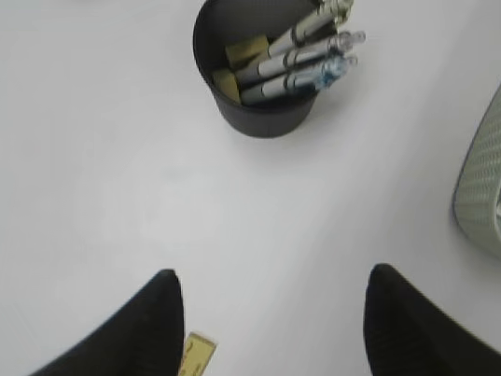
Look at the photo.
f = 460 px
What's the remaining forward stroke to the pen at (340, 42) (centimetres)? 15.6
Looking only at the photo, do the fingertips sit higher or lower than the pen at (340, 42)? lower
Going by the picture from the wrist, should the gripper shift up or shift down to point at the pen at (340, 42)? up
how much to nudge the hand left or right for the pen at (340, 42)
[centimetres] 3.7 right
